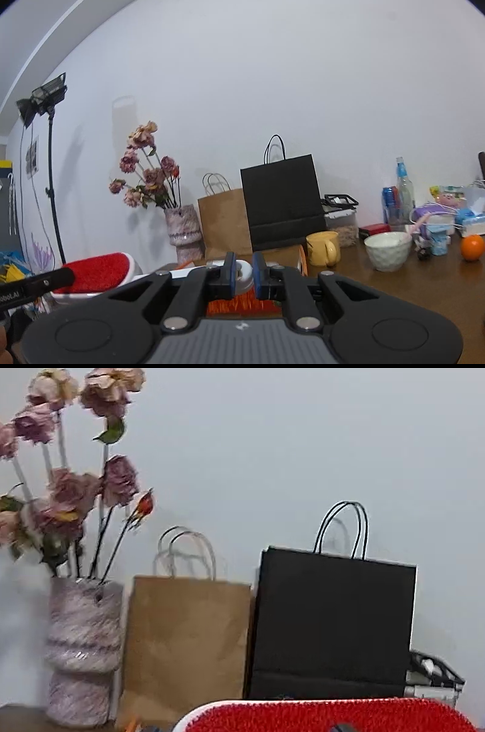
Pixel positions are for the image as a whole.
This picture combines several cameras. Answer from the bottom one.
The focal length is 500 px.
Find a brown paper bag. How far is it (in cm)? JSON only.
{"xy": [187, 650], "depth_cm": 82.5}
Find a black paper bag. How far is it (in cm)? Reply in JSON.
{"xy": [330, 631], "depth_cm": 79.4}
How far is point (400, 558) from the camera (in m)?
0.912
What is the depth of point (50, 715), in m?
0.780
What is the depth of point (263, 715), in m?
0.155
